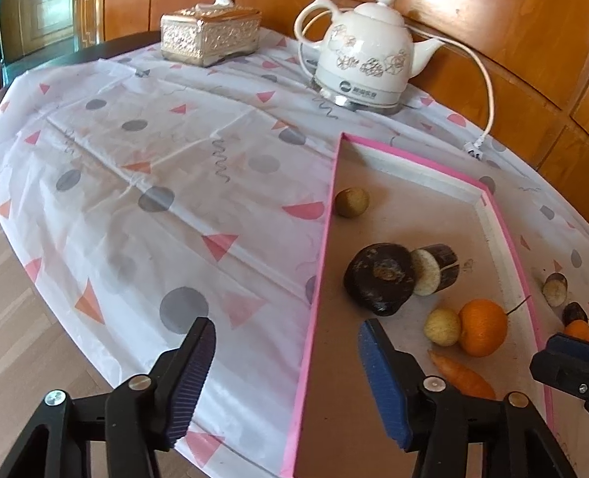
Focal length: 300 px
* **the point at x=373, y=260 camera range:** 19.2 cm
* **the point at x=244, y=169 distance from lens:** 27.4 cm
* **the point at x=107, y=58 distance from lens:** 45.2 cm
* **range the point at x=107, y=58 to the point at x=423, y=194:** 63.0 cm
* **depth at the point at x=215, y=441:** 14.1 cm
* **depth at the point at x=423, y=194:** 30.3 cm
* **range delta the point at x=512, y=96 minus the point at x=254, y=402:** 24.3 cm
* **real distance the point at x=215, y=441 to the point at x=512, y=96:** 62.4 cm
